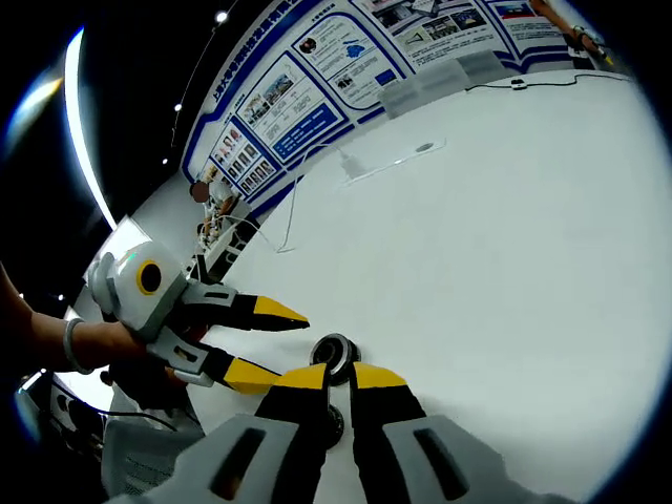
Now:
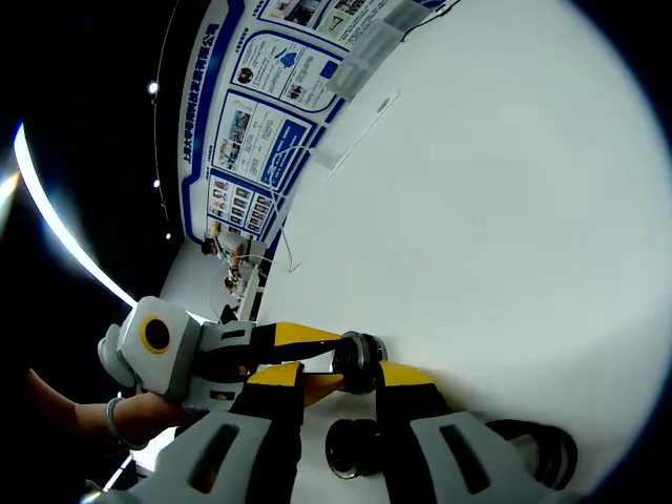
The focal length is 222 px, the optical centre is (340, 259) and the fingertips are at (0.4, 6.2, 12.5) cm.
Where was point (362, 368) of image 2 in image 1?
[342, 366]
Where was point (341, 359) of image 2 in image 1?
[325, 352]
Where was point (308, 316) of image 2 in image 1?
[281, 293]
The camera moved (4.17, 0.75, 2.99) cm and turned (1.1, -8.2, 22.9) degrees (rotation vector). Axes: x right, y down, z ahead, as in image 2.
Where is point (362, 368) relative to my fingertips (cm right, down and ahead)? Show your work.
In image 1: (342, 366)
Lens distortion: small
With the camera's turn undone = (342, 366) rotated by (-1.1, 8.2, -22.9) degrees = (417, 358)
Shift in x = 417 - 362 = 55 px
Pixels from centre = 417 - 340 = 77 px
Depth = (focal length * move right - pixels from centre * move ahead) / shift = (222 * 4.17 - 77 * 2.99) / 55 = (925.74 - 230.23) / 55 = 695.51 / 55 = 12.6 cm
Right of the camera ≈ 1.4 cm
Down from the camera ≈ 6.7 cm
Offset = (right, down, depth) - fingertips = (1.4, 6.7, 12.6) - (0.4, 6.2, 12.5) = (1.0, 0.5, 0.1) cm
Between the fingers? yes
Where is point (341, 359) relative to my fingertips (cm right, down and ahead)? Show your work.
In image 1: (325, 352)
Lens distortion: small
With the camera's turn undone = (325, 352) rotated by (-1.1, 8.2, -22.9) degrees = (395, 350)
Shift in x = 395 - 341 = 54 px
Pixels from centre = 395 - 340 = 55 px
Depth = (focal length * move right - pixels from centre * move ahead) / shift = (222 * 4.17 - 55 * 2.99) / 54 = (925.74 - 164.45) / 54 = 761.29 / 54 = 14.1 cm
Right of the camera ≈ 0.1 cm
Down from the camera ≈ 6.8 cm
Offset = (right, down, depth) - fingertips = (0.1, 6.8, 14.1) - (0.4, 6.2, 12.5) = (-0.3, 0.6, 1.6) cm
Between the fingers? no
